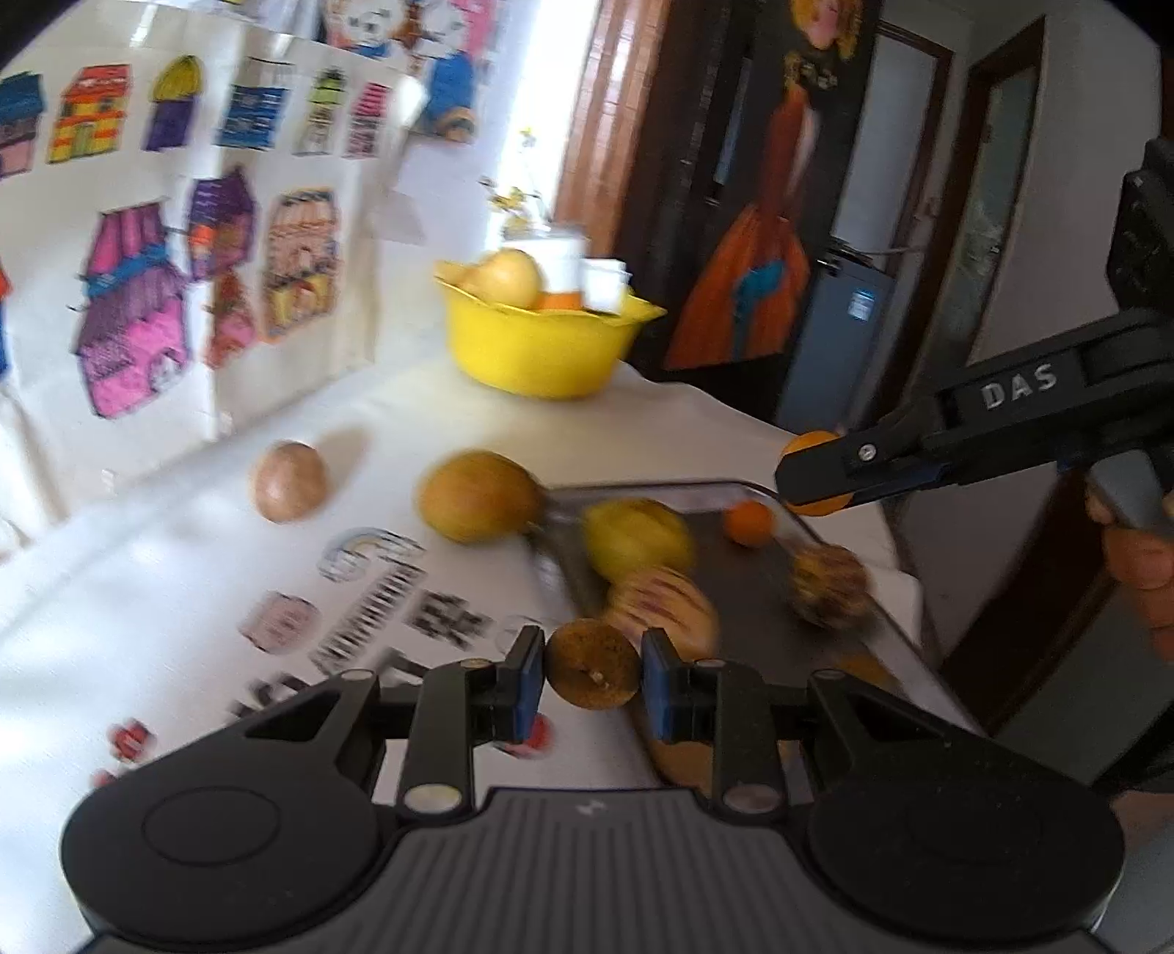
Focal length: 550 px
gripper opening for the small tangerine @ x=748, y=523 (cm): 3.6
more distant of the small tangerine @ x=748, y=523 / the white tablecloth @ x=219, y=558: small tangerine
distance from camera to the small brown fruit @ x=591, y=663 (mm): 124
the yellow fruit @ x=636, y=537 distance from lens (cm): 27.9
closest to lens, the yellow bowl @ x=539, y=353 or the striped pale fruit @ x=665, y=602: striped pale fruit
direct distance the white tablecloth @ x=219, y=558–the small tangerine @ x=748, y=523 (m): 0.327
